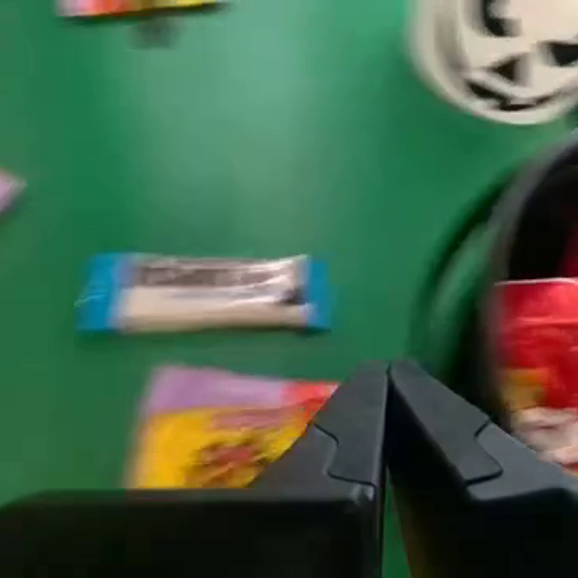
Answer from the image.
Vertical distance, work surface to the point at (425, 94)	0 cm
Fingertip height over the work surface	10 cm
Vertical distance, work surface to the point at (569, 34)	7 cm
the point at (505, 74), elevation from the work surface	3 cm
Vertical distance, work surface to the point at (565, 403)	9 cm
